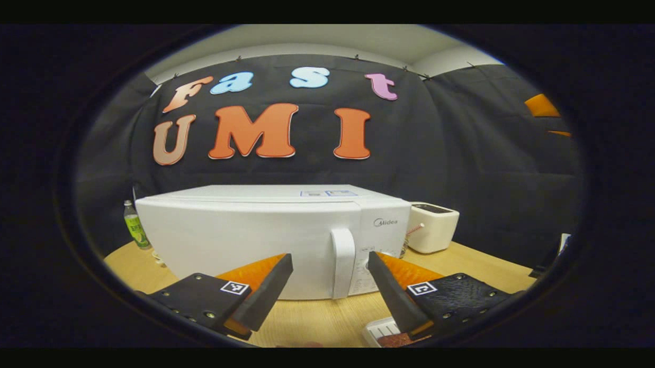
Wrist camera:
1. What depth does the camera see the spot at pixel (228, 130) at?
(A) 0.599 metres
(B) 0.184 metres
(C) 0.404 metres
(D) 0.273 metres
A
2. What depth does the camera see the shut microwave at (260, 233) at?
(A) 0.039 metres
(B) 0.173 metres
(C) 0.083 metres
B
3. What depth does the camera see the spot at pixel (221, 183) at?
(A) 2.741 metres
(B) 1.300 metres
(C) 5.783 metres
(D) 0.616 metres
D
